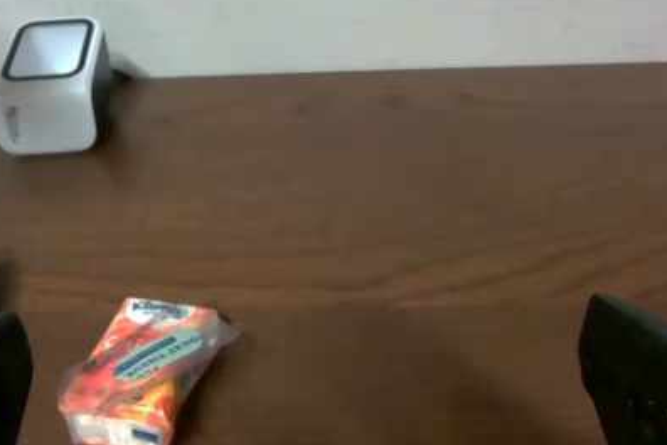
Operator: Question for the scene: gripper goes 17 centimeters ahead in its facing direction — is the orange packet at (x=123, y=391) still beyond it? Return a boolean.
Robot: false
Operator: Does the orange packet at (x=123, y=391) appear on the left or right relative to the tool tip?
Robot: left
